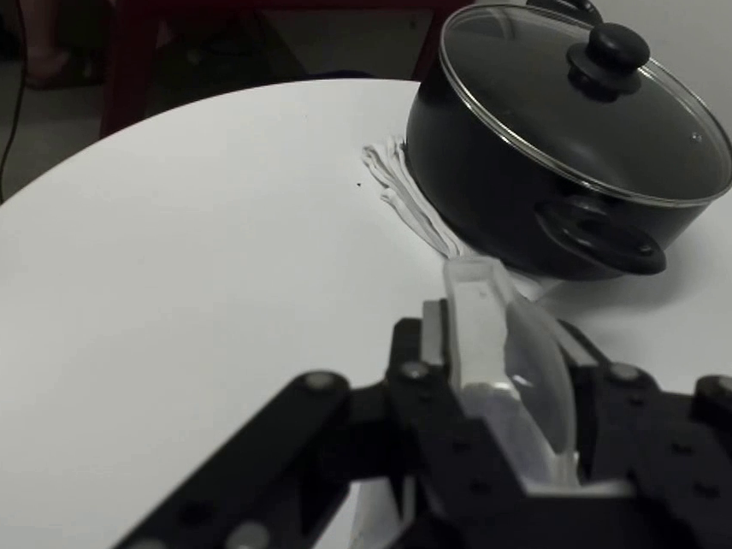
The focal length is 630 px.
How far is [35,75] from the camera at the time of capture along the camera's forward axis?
1.35 meters

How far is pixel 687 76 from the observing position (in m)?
0.87

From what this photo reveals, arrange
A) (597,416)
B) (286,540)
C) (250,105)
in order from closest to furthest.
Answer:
1. (286,540)
2. (597,416)
3. (250,105)

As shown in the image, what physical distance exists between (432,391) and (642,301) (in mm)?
445

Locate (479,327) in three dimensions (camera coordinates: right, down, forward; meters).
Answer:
(0.028, 0.013, 0.158)

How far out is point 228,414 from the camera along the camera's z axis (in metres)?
0.35

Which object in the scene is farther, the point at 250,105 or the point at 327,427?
the point at 250,105

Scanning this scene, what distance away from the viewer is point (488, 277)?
0.18 metres

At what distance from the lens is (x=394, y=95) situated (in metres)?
0.62

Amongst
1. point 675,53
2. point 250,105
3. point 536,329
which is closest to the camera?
point 536,329

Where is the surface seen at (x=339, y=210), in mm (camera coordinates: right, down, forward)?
(-21, -50, 490)

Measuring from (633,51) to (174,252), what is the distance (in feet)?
1.14

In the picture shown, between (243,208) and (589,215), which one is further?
(243,208)

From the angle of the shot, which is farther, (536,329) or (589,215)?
(589,215)

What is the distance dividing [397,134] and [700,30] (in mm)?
535

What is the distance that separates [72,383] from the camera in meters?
0.34

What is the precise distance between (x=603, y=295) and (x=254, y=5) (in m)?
0.69

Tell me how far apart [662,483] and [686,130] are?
1.464ft

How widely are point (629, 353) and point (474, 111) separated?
215 millimetres

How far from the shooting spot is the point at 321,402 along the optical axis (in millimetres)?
115

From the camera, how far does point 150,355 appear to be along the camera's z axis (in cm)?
36.7

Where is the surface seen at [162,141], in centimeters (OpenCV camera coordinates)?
(-15.8, -10.3, 48.6)

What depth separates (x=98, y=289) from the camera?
1.270 ft
